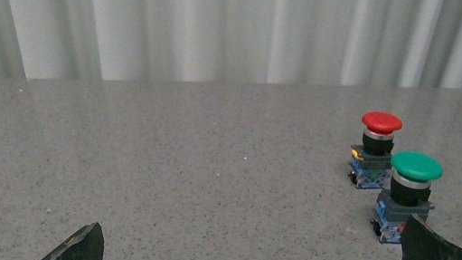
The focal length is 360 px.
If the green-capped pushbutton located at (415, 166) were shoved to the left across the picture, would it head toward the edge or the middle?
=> the middle
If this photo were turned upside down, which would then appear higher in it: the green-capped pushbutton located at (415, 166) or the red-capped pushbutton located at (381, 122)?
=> the green-capped pushbutton
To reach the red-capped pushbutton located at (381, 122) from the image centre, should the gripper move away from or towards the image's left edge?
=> away from
